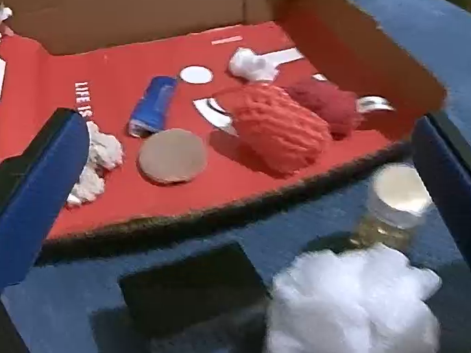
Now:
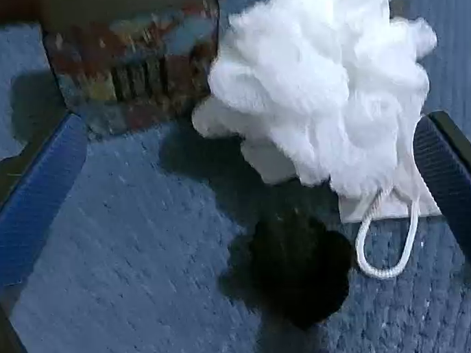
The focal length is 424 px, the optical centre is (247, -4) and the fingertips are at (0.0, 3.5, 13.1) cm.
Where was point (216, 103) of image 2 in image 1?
out of view
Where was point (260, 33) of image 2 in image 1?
[307, 315]
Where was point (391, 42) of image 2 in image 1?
[403, 306]
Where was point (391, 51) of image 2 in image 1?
[403, 313]
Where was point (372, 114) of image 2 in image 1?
out of view
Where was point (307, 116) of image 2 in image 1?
out of view
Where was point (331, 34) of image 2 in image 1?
[360, 312]
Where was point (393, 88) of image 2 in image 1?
[404, 337]
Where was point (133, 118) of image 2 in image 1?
[201, 349]
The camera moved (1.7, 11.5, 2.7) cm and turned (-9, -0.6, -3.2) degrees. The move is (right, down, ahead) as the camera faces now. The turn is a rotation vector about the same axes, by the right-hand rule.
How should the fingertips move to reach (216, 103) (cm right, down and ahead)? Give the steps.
Match in image 1: out of view, so can't triangulate
Depth: about 14.9 cm
Right of the camera = (x - centre x) * depth / focal length = (216 - 247) * 14.9 / 424 = -1.1 cm
Down from the camera = (y - centre y) * depth / focal length = (103 - (-4)) * 14.9 / 424 = 3.8 cm
Offset = (right, down, depth) - fingertips = (-1.1, 3.8, 14.9) - (0.0, 3.5, 13.1) = (-1.1, 0.3, 1.8) cm
Between the fingers? no
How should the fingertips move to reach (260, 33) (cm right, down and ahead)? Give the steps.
Match in image 1: (307, 315)
Lens distortion: too large to triangulate
Depth: about 15.0 cm
Right of the camera = (x - centre x) * depth / focal length = (260 - 247) * 15.0 / 424 = 0.5 cm
Down from the camera = (y - centre y) * depth / focal length = (33 - (-4)) * 15.0 / 424 = 1.3 cm
Offset = (right, down, depth) - fingertips = (0.5, 1.3, 15.0) - (0.0, 3.5, 13.1) = (0.5, -2.2, 1.9) cm
Between the fingers? no
